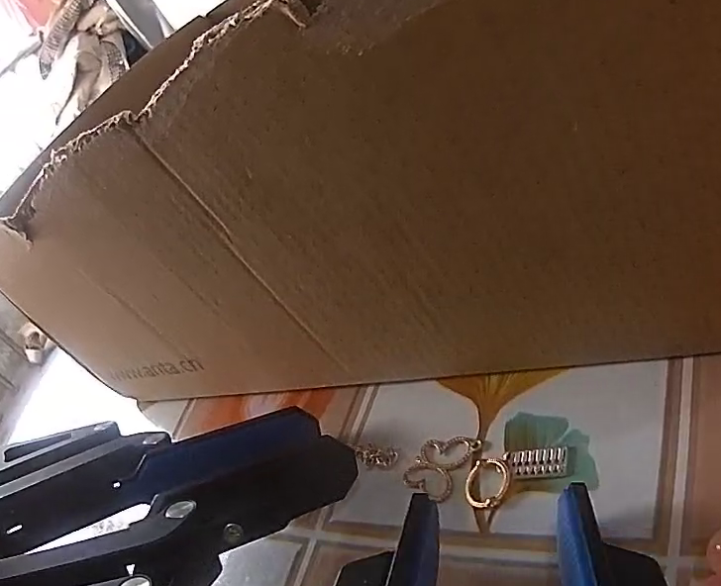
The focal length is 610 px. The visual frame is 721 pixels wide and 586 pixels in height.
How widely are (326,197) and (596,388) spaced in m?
0.079

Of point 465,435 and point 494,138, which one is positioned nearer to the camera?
point 494,138

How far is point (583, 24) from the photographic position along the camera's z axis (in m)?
0.082

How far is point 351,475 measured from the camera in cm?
15.9

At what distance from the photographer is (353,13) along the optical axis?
0.095m

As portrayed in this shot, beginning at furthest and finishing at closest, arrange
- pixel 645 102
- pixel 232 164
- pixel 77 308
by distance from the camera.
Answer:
1. pixel 77 308
2. pixel 232 164
3. pixel 645 102

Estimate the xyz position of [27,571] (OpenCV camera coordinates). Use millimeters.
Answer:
(-75, 55, 106)

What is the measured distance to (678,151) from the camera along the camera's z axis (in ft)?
0.300

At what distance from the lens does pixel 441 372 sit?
16.9 centimetres

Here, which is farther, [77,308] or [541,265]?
[77,308]

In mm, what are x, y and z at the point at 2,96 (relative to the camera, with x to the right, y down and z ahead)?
(-1618, -886, 2263)

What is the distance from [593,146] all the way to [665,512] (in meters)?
0.075

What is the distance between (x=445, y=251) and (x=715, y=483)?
76 mm

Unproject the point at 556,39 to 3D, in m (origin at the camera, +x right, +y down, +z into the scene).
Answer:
(0.028, -0.040, 0.085)

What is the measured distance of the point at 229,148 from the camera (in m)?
0.128

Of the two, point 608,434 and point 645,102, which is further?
point 608,434

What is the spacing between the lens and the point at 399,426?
6.71 inches

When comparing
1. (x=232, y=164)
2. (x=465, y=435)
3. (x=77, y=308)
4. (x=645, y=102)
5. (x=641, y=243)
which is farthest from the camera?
(x=77, y=308)

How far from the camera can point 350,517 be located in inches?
6.18

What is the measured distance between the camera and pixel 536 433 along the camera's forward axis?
141 millimetres

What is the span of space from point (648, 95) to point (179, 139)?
0.097 metres

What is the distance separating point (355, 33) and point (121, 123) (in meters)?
0.065

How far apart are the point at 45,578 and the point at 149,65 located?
0.960ft
